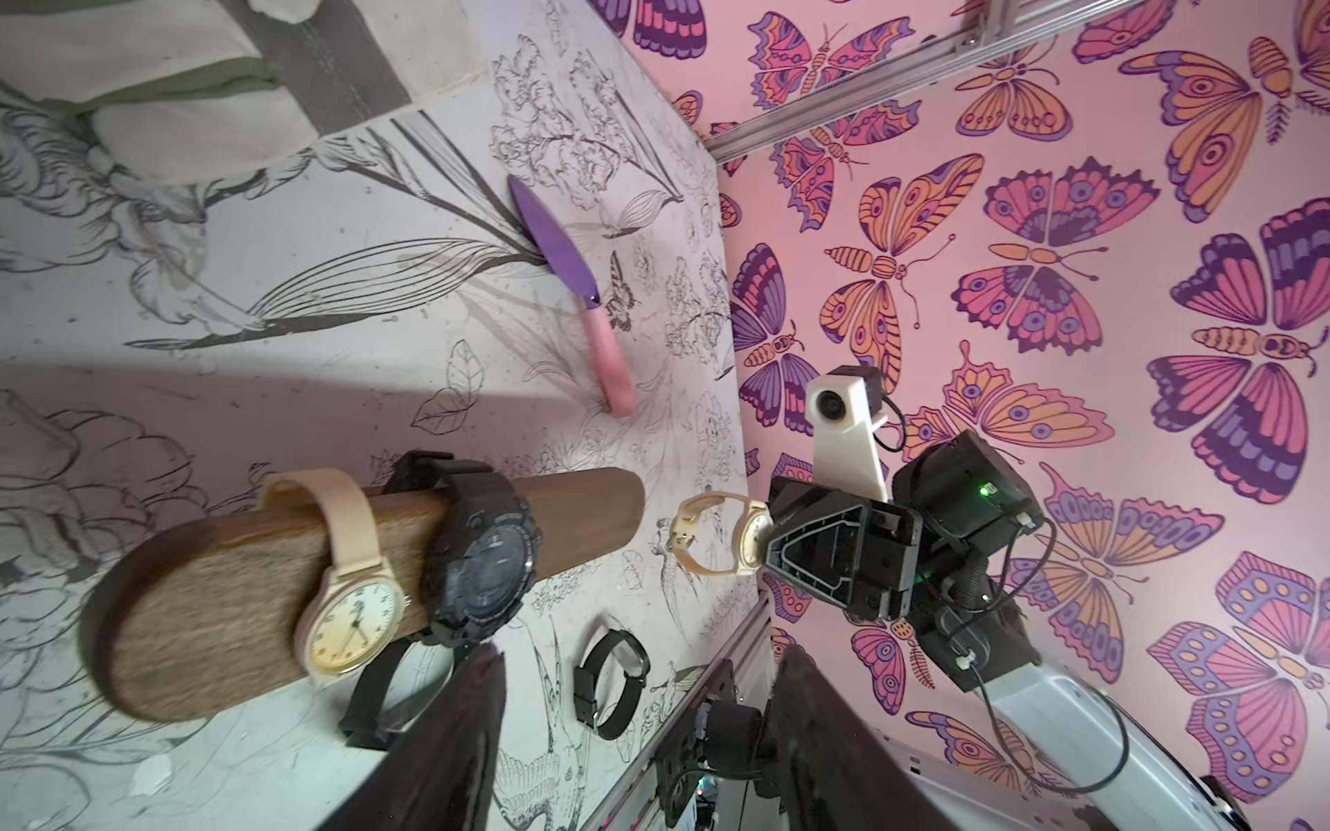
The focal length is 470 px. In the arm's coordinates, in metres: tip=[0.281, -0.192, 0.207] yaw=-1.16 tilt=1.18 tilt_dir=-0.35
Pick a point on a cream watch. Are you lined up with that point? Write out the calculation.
Cream watch: at (353, 615)
Where the gripper would land if lowered straight down: (351, 625)
Gap right in the image ≈ 0.000 m
Gap up in the image ≈ 0.003 m
Image right, in the arm's axes = (cos(yaw), sin(yaw)) = (cos(-1.16), sin(-1.16)) = (0.399, -0.917)
Image up, in the arm's axes = (-sin(yaw), cos(yaw)) = (0.917, 0.399)
Move = gap right × image right + gap up × image up = 0.000 × (0.399, -0.917) + 0.003 × (0.917, 0.399) = (0.003, 0.001) m
Goal = tip + move = (0.281, -0.192) + (0.003, 0.001) = (0.284, -0.191) m
Distance to move = √(0.003² + 0.001²) = 0.003 m
Lined up (within 0.02 m)? 0.003 < 0.02, so yes
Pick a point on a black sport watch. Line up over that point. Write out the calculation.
Black sport watch: at (478, 581)
Where the gripper would land if lowered straight down: (351, 625)
Gap right in the image ≈ 0.042 m
Gap up in the image ≈ 0.011 m
Image right, in the arm's axes = (cos(yaw), sin(yaw)) = (cos(-1.16), sin(-1.16)) = (0.399, -0.917)
Image up, in the arm's axes = (-sin(yaw), cos(yaw)) = (0.917, 0.399)
Move = gap right × image right + gap up × image up = 0.042 × (0.399, -0.917) + 0.011 × (0.917, 0.399) = (0.027, -0.034) m
Goal = tip + move = (0.281, -0.192) + (0.027, -0.034) = (0.308, -0.226) m
Distance to move = √(0.027² + (-0.034)²) = 0.043 m
Already lined up (within 0.02 m)? 0.043 ≥ 0.02, so no
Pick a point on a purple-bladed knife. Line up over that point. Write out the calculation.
Purple-bladed knife: at (565, 261)
Where the gripper would land if lowered straight down: (351, 625)
Gap right in the image ≈ 0.162 m
Gap up in the image ≈ 0.228 m
Image right, in the arm's axes = (cos(yaw), sin(yaw)) = (cos(-1.16), sin(-1.16)) = (0.399, -0.917)
Image up, in the arm's axes = (-sin(yaw), cos(yaw)) = (0.917, 0.399)
Move = gap right × image right + gap up × image up = 0.162 × (0.399, -0.917) + 0.228 × (0.917, 0.399) = (0.274, -0.058) m
Goal = tip + move = (0.281, -0.192) + (0.274, -0.058) = (0.555, -0.250) m
Distance to move = √(0.274² + (-0.058)²) = 0.280 m
Already lined up (within 0.02 m)? 0.280 ≥ 0.02, so no
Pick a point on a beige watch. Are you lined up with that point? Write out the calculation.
Beige watch: at (755, 523)
Where the gripper would land if lowered straight down: (351, 625)
Gap right in the image ≈ 0.182 m
Gap up in the image ≈ 0.034 m
Image right, in the arm's axes = (cos(yaw), sin(yaw)) = (cos(-1.16), sin(-1.16)) = (0.399, -0.917)
Image up, in the arm's axes = (-sin(yaw), cos(yaw)) = (0.917, 0.399)
Move = gap right × image right + gap up × image up = 0.182 × (0.399, -0.917) + 0.034 × (0.917, 0.399) = (0.104, -0.153) m
Goal = tip + move = (0.281, -0.192) + (0.104, -0.153) = (0.385, -0.345) m
Distance to move = √(0.104² + (-0.153)²) = 0.185 m
Lined up (within 0.02 m)? 0.185 ≥ 0.02, so no
